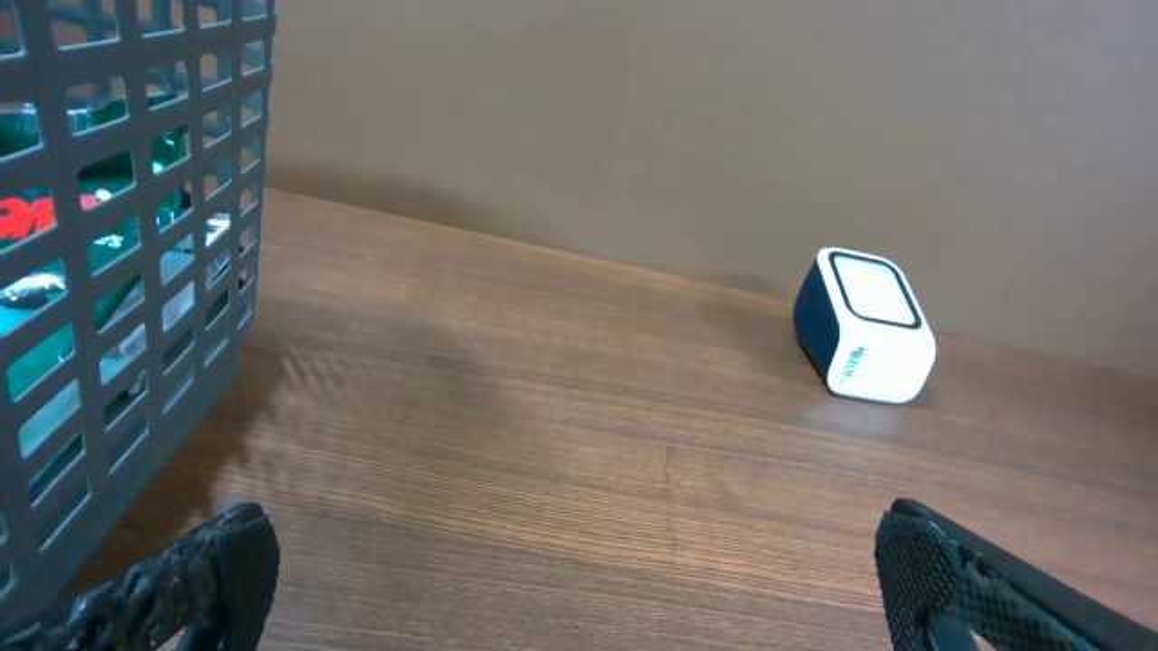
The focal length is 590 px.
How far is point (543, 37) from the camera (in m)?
0.529
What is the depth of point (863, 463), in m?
0.422
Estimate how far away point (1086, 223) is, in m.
0.591
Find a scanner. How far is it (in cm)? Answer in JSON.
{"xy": [865, 326], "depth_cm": 47.5}
